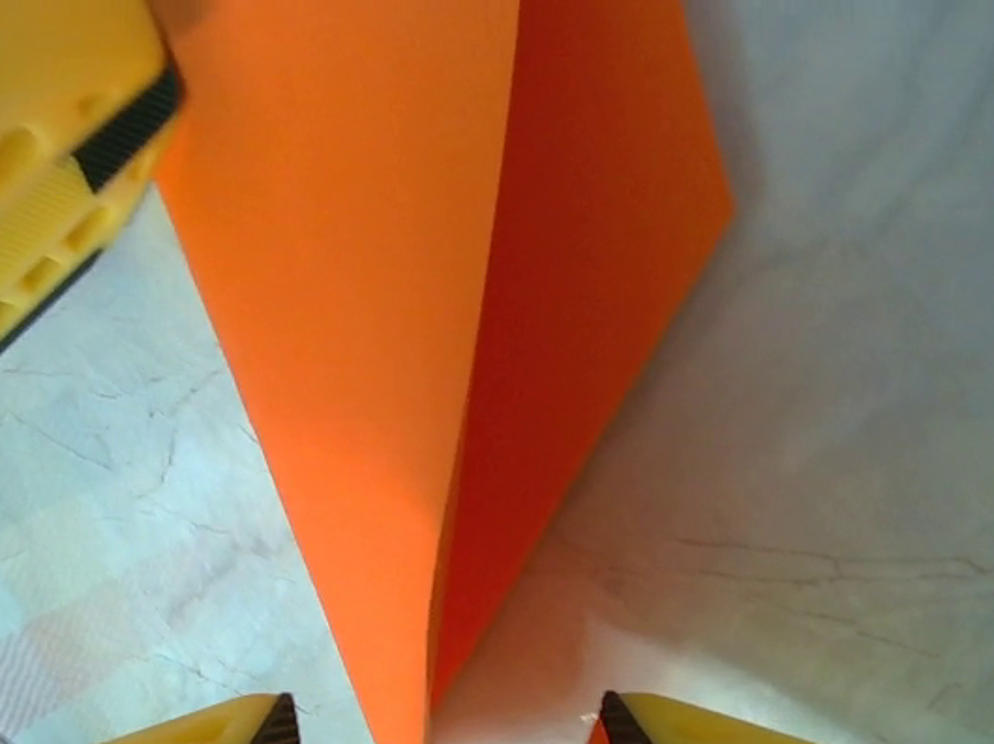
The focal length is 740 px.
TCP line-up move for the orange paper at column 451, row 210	0.0 cm to the right and 5.9 cm up
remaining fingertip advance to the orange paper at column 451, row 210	3.0 cm
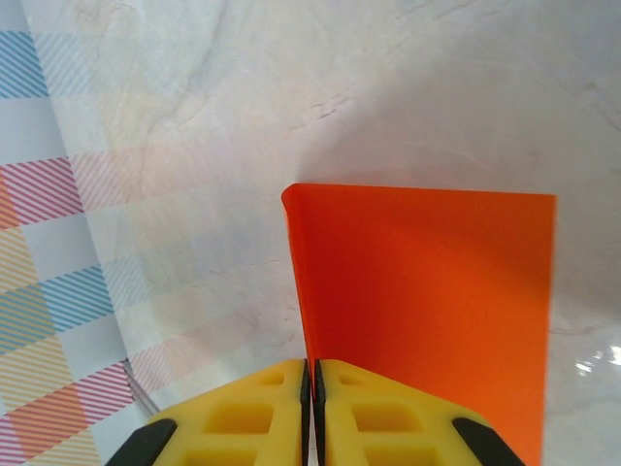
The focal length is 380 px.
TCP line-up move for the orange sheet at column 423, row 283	3.7 cm to the right and 0.2 cm up
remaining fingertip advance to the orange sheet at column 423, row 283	3.9 cm
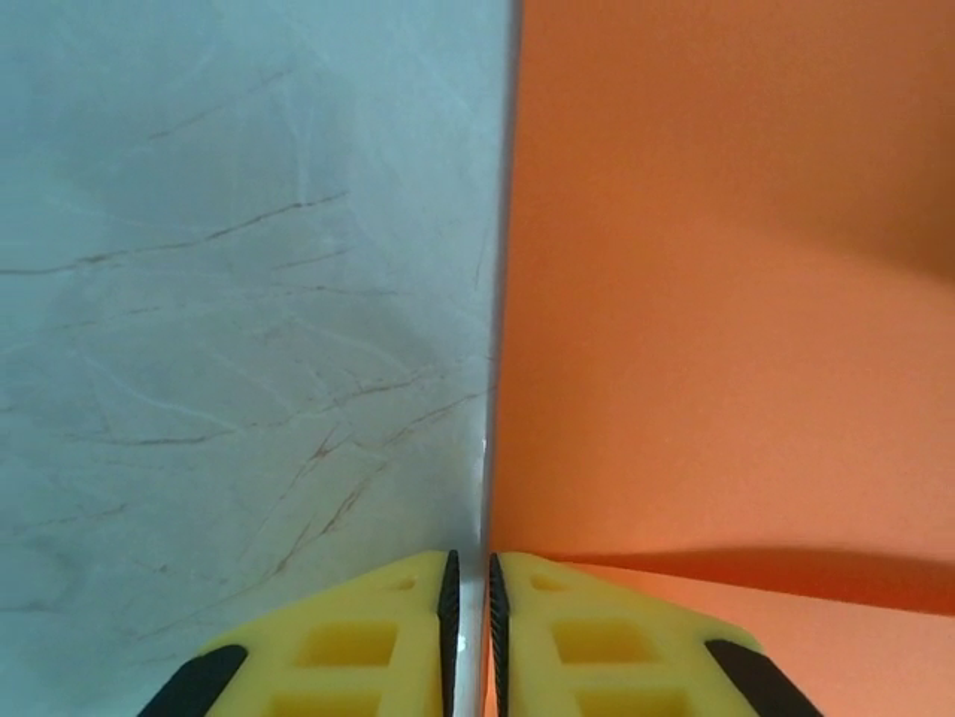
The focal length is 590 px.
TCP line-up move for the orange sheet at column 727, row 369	3.9 cm to the right and 3.2 cm up
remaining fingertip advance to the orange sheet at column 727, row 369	1.2 cm
